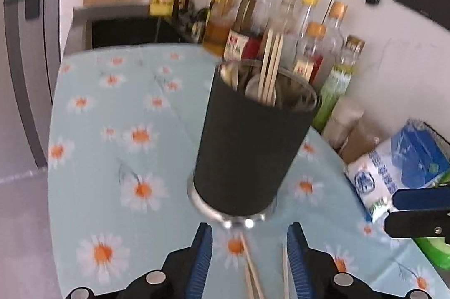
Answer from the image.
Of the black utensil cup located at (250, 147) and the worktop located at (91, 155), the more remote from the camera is the worktop.
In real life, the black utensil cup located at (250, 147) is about 17.0 cm long.
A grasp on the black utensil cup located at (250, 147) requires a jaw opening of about 9.6 cm.
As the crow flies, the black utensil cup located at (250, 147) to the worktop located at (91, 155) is 24.1 cm.
